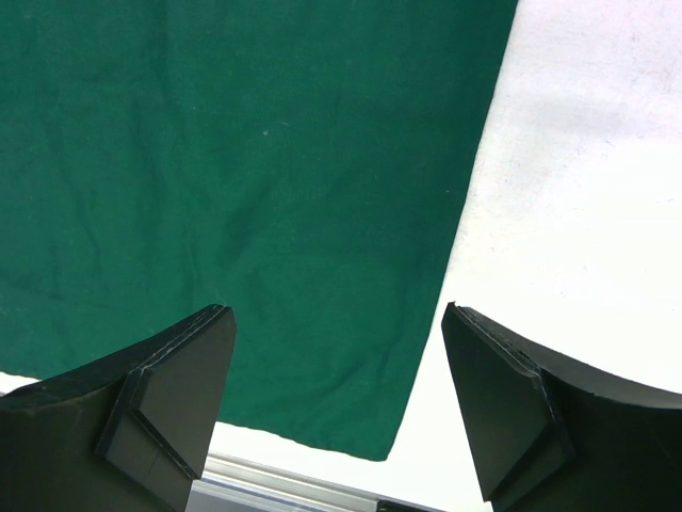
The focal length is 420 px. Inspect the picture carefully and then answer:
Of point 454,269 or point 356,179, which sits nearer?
point 356,179

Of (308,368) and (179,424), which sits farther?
(308,368)

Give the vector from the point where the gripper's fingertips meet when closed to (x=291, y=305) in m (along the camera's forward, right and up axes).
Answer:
(0.172, -0.033, -0.020)

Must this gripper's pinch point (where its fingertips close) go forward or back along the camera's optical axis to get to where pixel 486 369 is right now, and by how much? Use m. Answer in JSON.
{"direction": "back", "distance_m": 0.042}

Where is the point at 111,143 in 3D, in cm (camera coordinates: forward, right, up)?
(27.9, -15.3, 7.5)

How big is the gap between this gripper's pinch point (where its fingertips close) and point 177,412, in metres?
0.062

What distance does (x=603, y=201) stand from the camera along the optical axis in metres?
0.244

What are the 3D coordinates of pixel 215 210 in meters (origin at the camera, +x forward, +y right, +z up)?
(0.290, -0.085, 0.030)

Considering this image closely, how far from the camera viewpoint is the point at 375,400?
354mm

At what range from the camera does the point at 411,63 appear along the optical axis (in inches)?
8.83

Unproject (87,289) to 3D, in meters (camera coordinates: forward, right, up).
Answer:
(0.352, -0.212, -0.030)

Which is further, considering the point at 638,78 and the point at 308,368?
the point at 308,368

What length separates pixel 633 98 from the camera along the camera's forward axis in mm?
216

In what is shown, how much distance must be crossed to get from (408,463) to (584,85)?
13.47 inches

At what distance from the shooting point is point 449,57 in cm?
22.0

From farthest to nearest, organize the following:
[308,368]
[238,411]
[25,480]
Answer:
1. [238,411]
2. [308,368]
3. [25,480]

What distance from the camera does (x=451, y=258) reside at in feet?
0.921

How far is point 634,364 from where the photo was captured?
29.6 cm

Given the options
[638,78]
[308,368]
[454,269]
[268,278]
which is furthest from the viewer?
[308,368]

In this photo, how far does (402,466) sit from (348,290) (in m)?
0.207

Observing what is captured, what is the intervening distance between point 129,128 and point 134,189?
0.142ft

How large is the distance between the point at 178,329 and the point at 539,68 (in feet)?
0.705

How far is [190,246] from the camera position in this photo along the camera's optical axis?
309 millimetres

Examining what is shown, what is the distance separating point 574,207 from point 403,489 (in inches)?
12.64

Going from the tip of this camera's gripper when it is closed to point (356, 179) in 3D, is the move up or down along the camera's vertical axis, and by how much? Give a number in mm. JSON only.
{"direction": "up", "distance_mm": 65}

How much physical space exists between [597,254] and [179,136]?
27.5 centimetres

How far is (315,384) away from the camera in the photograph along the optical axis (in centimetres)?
35.7
